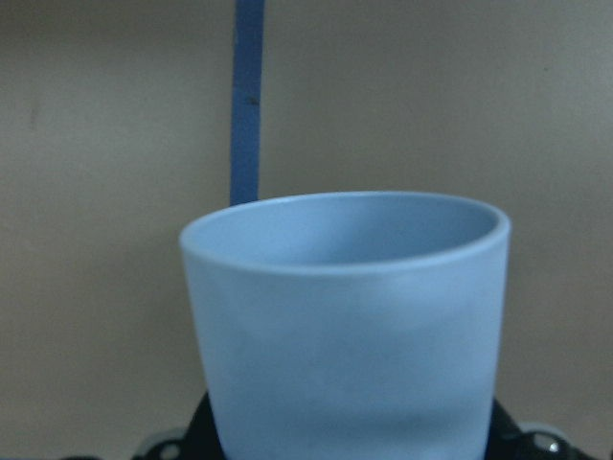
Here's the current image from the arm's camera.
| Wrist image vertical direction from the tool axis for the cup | up |
